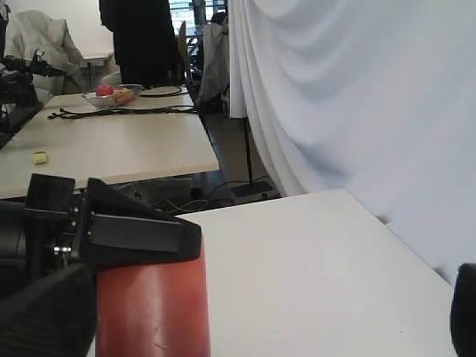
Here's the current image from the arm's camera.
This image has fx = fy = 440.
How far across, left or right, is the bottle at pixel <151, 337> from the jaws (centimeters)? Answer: left by 6.4 cm
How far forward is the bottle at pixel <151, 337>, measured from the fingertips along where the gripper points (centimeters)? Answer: 10.0 cm
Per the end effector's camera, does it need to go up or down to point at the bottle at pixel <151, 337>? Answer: down
